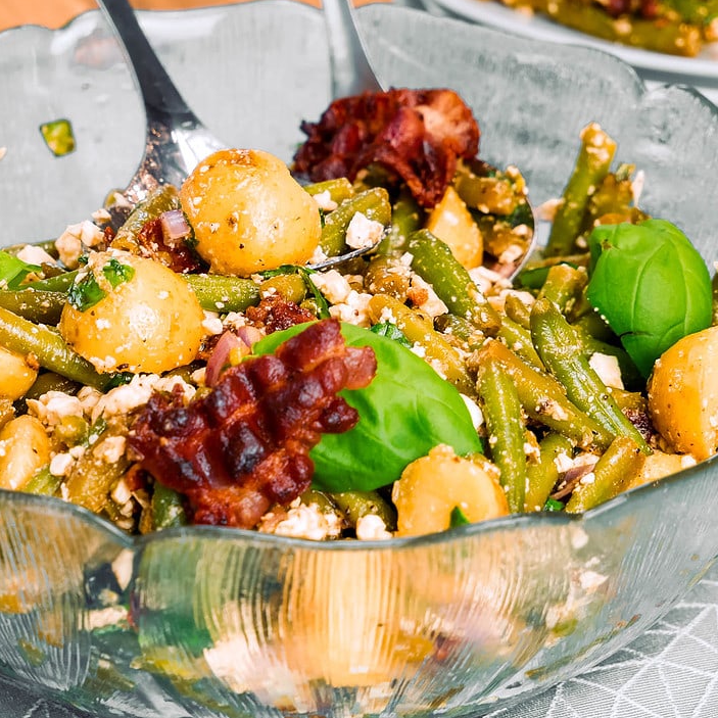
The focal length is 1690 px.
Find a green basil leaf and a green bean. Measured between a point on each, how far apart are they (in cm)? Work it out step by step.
Green basil leaf: pixel (387, 416), depth ~ 40.0 cm
Green bean: pixel (504, 430), depth ~ 42.6 cm
Gap in the image plane ~ 3.1 cm
Depth gap = 42.6 - 40.0 = 2.6 cm
Distance = sqrt(gap in the image plane**2 + depth gap**2) = sqrt(3.1**2 + 2.6**2) = 4.0 cm
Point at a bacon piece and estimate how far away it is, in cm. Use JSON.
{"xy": [253, 427], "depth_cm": 39.6}
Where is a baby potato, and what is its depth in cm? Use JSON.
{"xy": [249, 212], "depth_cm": 46.3}
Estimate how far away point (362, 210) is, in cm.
51.2
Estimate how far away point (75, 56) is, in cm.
61.1
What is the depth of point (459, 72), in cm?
61.8
